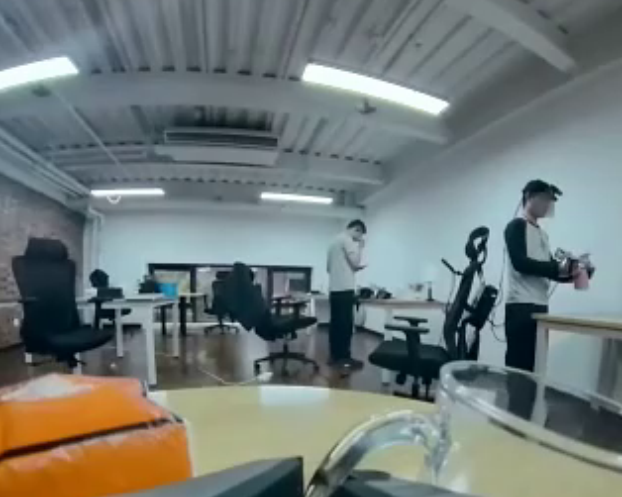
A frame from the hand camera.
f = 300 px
the surface at (414, 299)-to-surface at (355, 256) depth gap:
1.5 feet
sensor-to-surface at (367, 315) distance:
17.6 feet
greater camera distance (the surface at (583, 232), the surface at (379, 56)):
the surface at (379, 56)
the surface at (252, 288) compared to the surface at (403, 99), nearer:
the surface at (403, 99)
